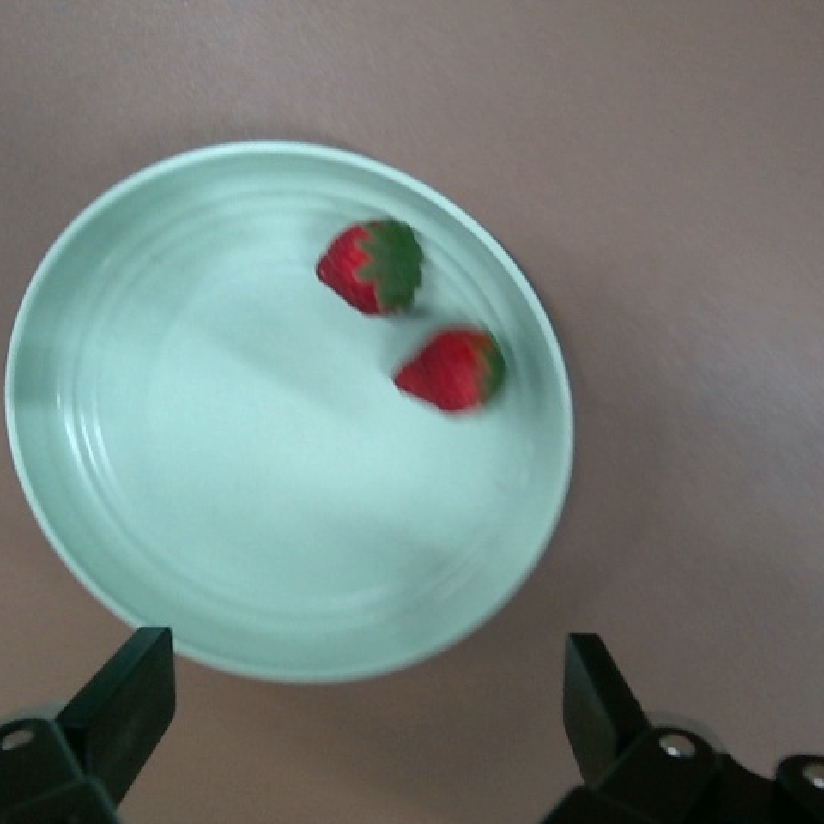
TCP to the round pale mint-green glossy plate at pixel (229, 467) along tool axis: 4 inches
fingertip distance (the strawberry at pixel (369, 265)): 5 inches
L/R of the round pale mint-green glossy plate w.r.t. gripper: left
